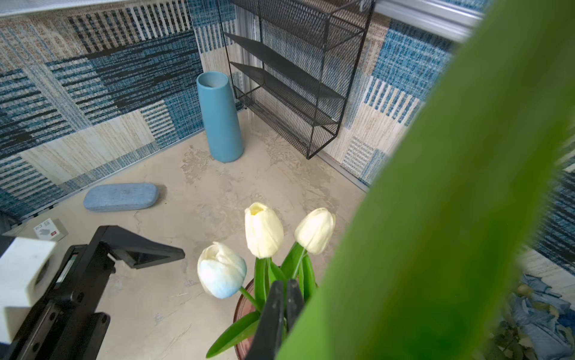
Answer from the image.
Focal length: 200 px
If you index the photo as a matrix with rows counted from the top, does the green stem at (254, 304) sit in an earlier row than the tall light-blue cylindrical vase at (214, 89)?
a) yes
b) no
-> b
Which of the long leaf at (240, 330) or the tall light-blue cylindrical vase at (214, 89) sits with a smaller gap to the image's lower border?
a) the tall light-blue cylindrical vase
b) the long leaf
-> b
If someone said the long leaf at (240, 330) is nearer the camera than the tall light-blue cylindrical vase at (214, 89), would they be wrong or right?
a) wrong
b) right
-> b
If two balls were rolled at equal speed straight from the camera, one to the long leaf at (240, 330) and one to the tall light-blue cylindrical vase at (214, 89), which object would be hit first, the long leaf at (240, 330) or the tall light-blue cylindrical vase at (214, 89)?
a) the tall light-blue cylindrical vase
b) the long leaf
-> b
